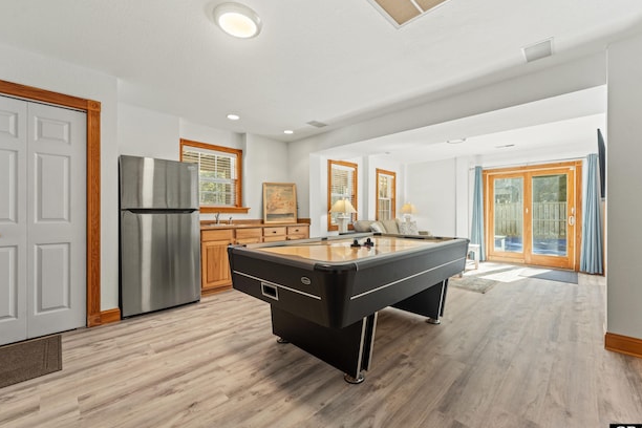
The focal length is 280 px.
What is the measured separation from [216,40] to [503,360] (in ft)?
11.2

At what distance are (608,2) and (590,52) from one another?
2.30 feet

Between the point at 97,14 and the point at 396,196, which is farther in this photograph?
the point at 396,196

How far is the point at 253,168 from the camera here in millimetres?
5039

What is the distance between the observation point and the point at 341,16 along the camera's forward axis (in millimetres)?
2008

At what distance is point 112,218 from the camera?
9.67ft

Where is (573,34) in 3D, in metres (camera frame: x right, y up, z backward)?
(1.99, 1.42, -2.15)

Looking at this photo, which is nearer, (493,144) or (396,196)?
(493,144)

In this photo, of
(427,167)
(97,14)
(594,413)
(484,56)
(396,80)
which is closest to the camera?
(594,413)

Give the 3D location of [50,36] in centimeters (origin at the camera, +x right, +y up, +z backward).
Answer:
(-216, 143, -228)

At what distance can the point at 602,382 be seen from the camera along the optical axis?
70.9 inches

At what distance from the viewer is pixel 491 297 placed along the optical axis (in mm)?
3696

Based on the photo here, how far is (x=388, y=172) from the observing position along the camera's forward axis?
7.03 m

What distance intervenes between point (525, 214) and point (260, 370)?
6.39 m

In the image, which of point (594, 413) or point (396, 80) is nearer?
point (594, 413)

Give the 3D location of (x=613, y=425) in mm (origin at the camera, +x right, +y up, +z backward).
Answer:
(1556, -1124, -1435)

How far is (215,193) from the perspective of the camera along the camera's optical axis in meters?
4.66

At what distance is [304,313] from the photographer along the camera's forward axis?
1.61 metres

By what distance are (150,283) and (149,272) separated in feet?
0.43

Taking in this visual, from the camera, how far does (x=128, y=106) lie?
366 centimetres

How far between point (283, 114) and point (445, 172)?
15.2 feet

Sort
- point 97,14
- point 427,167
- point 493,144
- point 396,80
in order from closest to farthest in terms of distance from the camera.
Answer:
point 97,14, point 396,80, point 493,144, point 427,167

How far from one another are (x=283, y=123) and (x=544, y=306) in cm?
431
